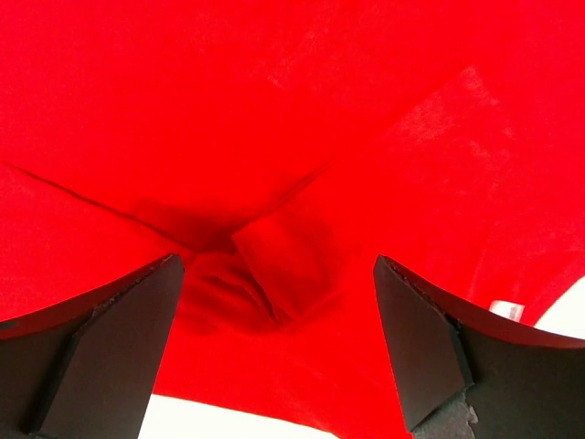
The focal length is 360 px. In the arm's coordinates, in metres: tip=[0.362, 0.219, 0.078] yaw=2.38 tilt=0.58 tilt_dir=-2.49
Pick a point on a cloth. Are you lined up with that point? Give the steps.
Cloth: pixel (265, 274)
Spot straight below the gripper: (271, 222)
Gap right in the image ≈ -0.004 m
Gap up in the image ≈ -0.026 m
Image right, in the arm's axes = (cos(yaw), sin(yaw)) = (cos(2.38), sin(2.38)) = (-0.724, 0.690)
Image up, in the arm's axes = (-sin(yaw), cos(yaw)) = (-0.690, -0.724)
Move = gap right × image right + gap up × image up = -0.004 × (-0.724, 0.690) + (-0.026) × (-0.690, -0.724) = (0.021, 0.016) m
New position = tip + move = (0.362, 0.219) + (0.021, 0.016) = (0.383, 0.235) m
Distance to move = √(0.021² + 0.016²) = 0.026 m
Lined up (within 0.02 m)? 0.026 ≥ 0.02, so no
